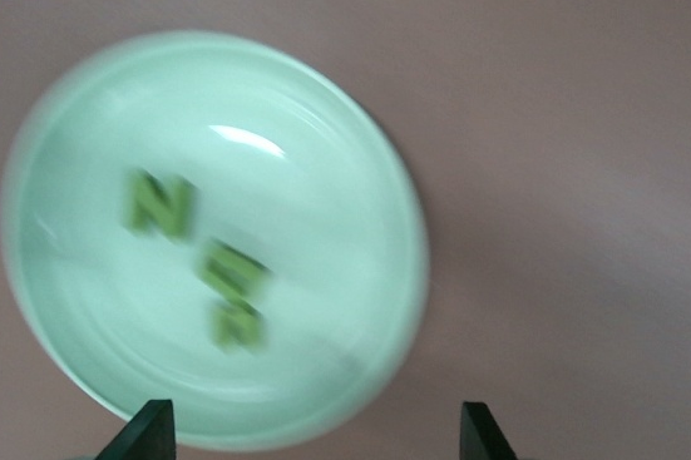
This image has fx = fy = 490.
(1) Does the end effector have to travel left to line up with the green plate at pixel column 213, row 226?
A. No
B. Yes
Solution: B
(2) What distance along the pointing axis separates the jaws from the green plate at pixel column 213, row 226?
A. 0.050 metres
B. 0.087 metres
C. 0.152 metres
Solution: B
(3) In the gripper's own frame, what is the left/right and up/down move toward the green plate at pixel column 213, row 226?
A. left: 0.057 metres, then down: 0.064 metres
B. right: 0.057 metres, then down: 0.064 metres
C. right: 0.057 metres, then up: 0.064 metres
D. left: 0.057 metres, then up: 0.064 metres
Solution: D
